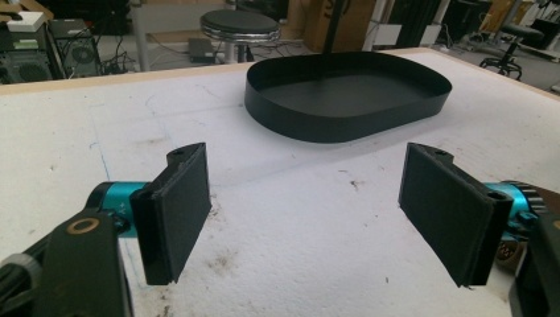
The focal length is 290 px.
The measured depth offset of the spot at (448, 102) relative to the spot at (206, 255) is 24.2 cm.
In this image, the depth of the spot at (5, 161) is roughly 21.4 cm.
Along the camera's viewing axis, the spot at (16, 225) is 17.4 cm out.
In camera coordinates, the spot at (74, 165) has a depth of 22.0 cm.
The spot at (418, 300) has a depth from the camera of 16.8 cm.
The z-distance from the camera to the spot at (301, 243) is 19.0 cm.
